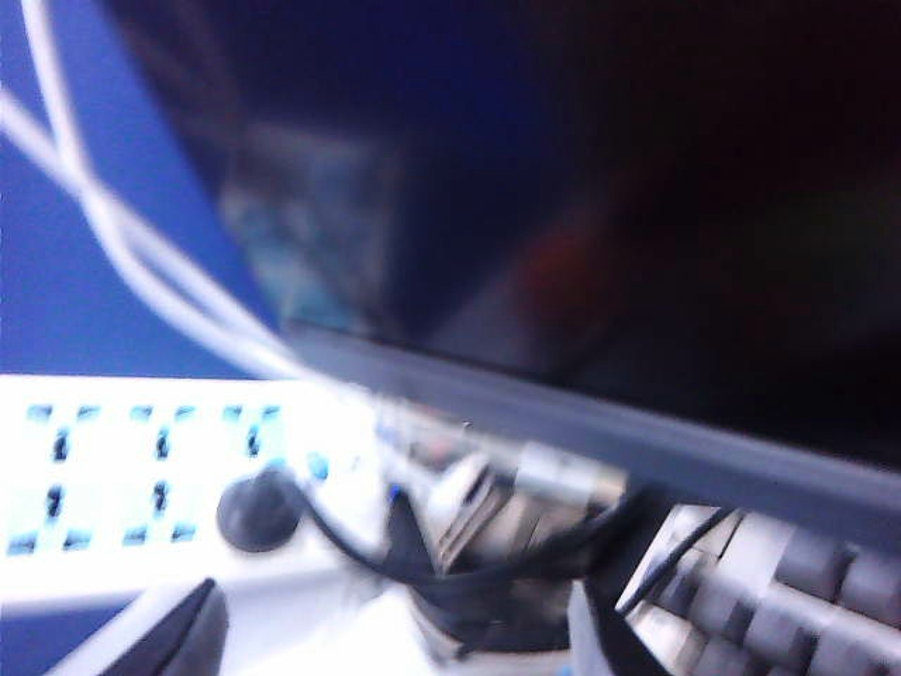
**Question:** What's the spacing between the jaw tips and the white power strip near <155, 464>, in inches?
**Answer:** 10 in

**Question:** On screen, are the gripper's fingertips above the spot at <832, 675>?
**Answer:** yes

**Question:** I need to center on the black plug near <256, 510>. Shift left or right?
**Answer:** left

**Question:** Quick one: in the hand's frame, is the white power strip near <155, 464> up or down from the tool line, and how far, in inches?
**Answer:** down: 5 in

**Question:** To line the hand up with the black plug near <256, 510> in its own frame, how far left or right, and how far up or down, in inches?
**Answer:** left: 4 in; down: 6 in

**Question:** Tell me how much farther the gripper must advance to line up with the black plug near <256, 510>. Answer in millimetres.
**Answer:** 151 mm

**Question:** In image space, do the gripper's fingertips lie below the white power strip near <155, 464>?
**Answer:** yes

